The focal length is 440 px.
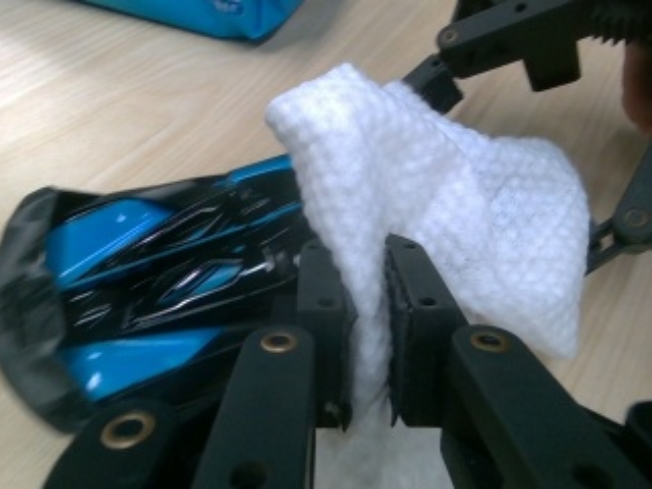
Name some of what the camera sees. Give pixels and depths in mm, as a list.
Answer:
- car (159, 276): 108 mm
- white wipe (455, 204): 103 mm
- table (9, 113): 174 mm

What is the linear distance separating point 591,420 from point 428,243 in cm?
5.4

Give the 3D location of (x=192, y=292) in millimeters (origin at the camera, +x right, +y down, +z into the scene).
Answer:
(-33, 12, 107)

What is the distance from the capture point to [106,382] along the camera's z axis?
93 millimetres

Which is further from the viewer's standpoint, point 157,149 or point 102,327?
point 157,149

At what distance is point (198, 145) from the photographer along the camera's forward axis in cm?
17.4

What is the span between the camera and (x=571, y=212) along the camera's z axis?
105 mm

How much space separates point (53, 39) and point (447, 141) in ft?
0.661

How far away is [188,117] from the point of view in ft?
0.602

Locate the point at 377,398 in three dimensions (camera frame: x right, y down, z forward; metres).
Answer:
(0.010, 0.029, 0.084)

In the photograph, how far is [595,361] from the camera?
0.455ft

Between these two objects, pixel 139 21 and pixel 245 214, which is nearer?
pixel 245 214

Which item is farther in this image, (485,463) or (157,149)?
(157,149)

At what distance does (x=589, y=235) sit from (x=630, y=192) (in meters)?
0.023

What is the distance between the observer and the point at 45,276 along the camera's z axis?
102mm

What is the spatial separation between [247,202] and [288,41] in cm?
13.7

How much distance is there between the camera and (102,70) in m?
0.196

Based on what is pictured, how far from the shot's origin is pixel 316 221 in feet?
0.304
